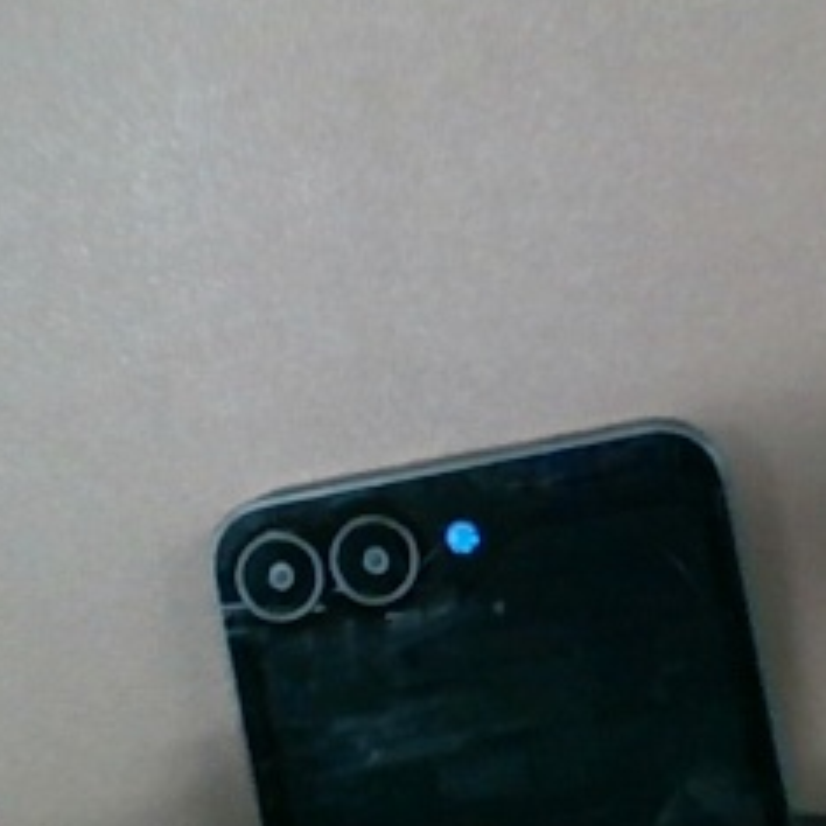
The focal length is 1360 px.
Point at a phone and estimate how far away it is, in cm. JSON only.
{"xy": [491, 652], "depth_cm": 18.9}
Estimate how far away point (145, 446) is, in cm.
20.2
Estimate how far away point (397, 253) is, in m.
0.199
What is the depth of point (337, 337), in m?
0.199
